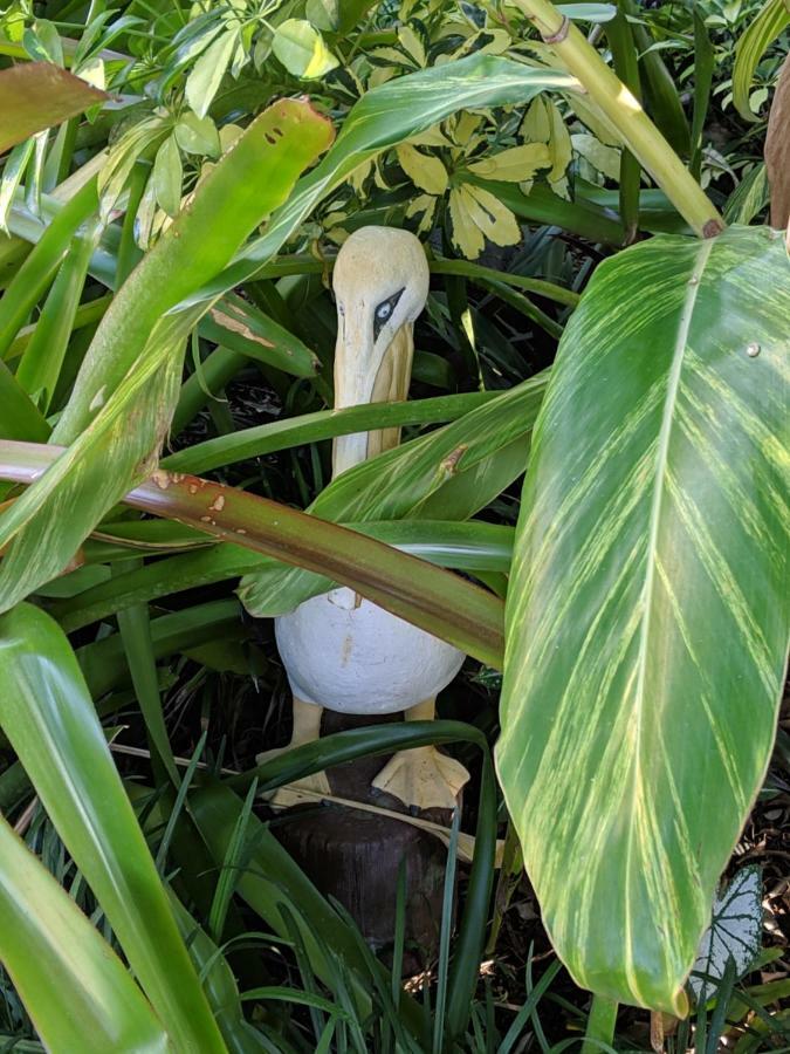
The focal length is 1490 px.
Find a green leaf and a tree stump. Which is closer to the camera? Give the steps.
Green leaf: pixel (242, 562), depth ~ 122.4 cm
Tree stump: pixel (370, 854), depth ~ 154.5 cm
Compare the depths: 122.4 < 154.5
Answer: green leaf
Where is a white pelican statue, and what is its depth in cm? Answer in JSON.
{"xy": [343, 621], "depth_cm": 146.5}
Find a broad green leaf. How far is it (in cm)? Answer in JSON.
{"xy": [385, 132], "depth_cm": 104.9}
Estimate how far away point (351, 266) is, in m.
1.423
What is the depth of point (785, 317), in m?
0.957
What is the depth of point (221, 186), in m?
1.025
